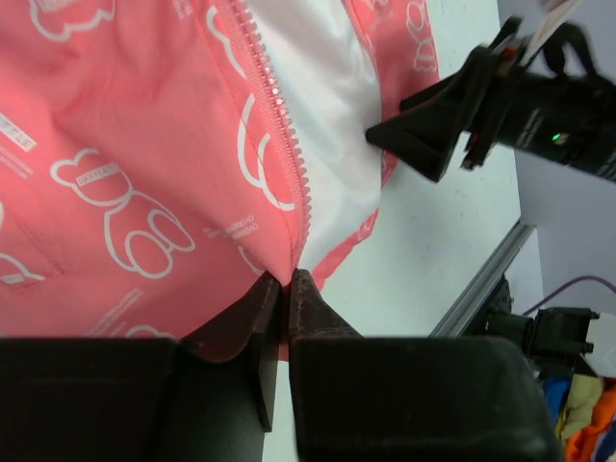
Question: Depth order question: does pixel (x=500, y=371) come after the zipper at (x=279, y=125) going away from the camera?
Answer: no

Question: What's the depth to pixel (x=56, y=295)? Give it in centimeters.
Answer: Pixel (x=56, y=295) has a depth from the camera of 18.5 cm.

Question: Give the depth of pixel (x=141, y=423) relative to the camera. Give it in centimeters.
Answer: The camera is separated from pixel (x=141, y=423) by 3.8 cm.

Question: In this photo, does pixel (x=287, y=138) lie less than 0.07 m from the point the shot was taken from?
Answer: no

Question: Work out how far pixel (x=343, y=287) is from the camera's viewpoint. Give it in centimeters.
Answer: In camera coordinates, pixel (x=343, y=287) has a depth of 35.9 cm.

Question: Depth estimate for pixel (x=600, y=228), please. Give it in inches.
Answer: Measured from the camera, pixel (x=600, y=228) is 27.1 in away.

